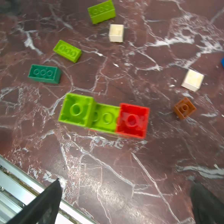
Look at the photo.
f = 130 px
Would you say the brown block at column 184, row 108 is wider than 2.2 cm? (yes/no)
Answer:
yes
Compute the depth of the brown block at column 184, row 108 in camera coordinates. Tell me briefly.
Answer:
The brown block at column 184, row 108 sits 0.272 m from the camera.
